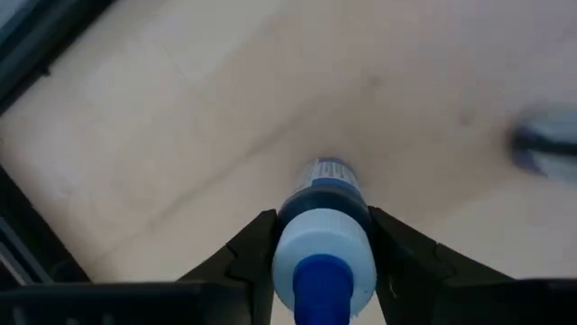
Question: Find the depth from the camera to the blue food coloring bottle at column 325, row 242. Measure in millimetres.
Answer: 69

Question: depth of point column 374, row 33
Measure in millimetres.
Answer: 149

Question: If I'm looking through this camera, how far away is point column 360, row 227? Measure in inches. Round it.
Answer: 3

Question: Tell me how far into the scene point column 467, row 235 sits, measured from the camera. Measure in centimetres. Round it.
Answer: 16

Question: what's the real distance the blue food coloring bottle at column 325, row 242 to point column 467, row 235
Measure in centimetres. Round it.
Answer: 13

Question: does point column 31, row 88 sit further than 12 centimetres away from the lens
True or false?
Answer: True.

